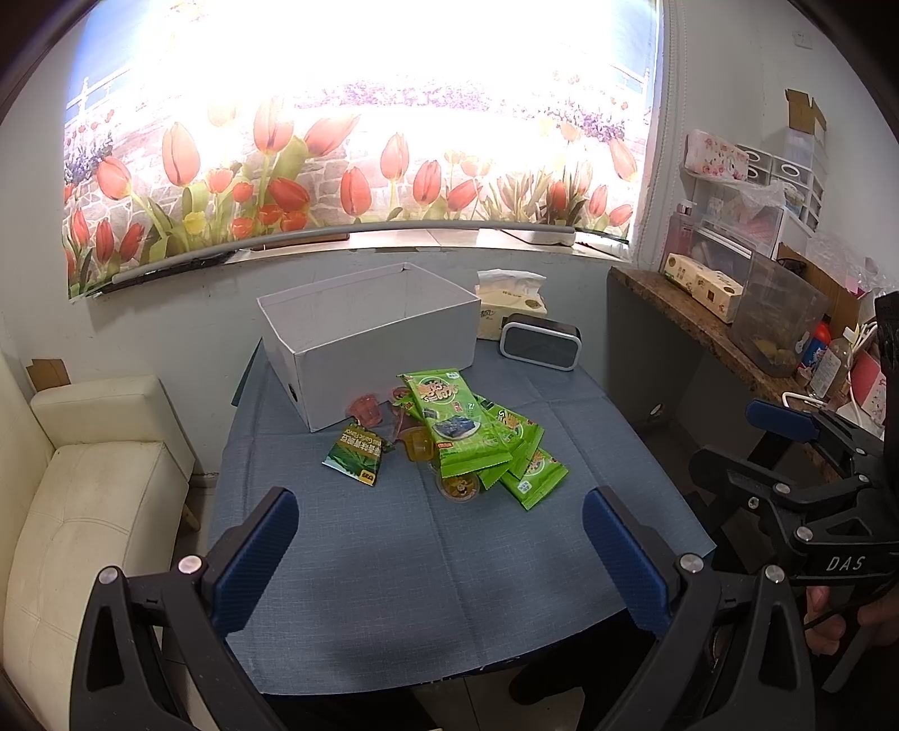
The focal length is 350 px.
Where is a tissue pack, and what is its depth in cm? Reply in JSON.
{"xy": [510, 307], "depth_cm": 59.9}
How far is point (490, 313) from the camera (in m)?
0.61
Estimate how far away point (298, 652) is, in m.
0.21
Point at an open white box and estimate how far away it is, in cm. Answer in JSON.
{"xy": [370, 337], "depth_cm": 40.9}
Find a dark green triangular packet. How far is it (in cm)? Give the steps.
Pixel: (355, 452)
Edge pixels: (347, 476), (369, 431)
Apparent size = sqrt((369 - 347)^2 + (476 - 431)^2) = 50 px
Physical size ≈ 5.9 cm
Depth = focal length * physical size / apparent size = 350 * 5.9 / 50 = 41.3 cm
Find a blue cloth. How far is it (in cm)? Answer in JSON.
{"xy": [450, 562], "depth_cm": 30.7}
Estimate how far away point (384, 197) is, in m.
0.60
